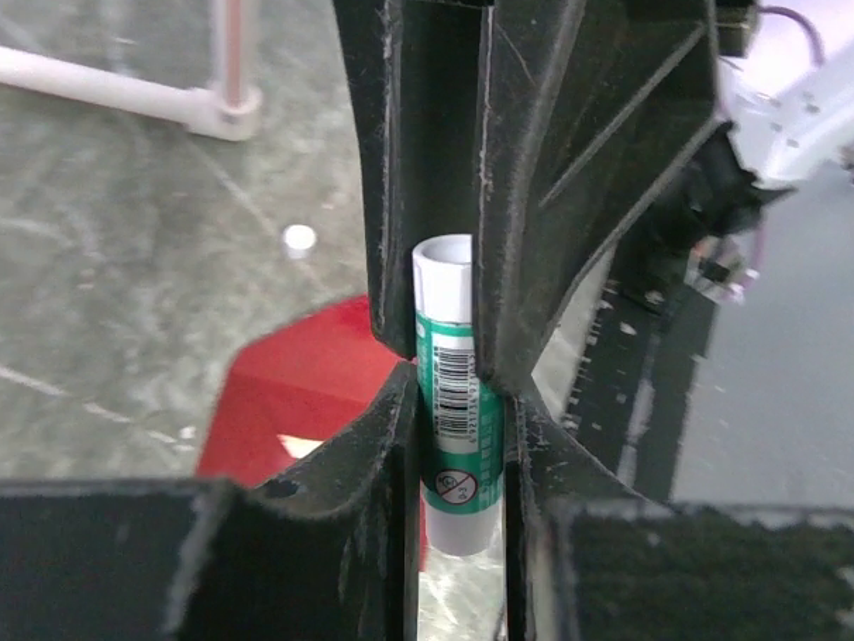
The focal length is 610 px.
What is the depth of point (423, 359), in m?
0.121
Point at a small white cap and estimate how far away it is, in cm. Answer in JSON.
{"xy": [298, 235], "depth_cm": 47.3}
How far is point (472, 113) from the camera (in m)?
0.128
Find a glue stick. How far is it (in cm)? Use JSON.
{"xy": [462, 407], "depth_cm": 11.7}
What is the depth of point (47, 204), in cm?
41.7
